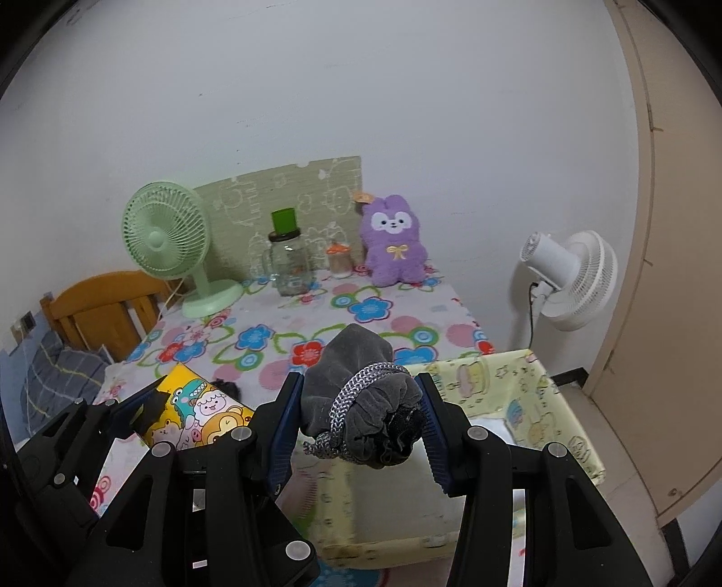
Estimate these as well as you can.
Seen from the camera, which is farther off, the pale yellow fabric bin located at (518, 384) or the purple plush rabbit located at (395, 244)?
purple plush rabbit
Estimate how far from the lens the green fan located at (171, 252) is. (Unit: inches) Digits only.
17.9
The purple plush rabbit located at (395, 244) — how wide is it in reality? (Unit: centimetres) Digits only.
13.3
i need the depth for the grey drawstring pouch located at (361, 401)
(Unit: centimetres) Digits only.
9.0
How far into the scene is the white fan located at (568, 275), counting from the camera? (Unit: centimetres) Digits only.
55.3
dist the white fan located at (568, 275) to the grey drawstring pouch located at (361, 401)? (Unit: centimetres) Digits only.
71.4
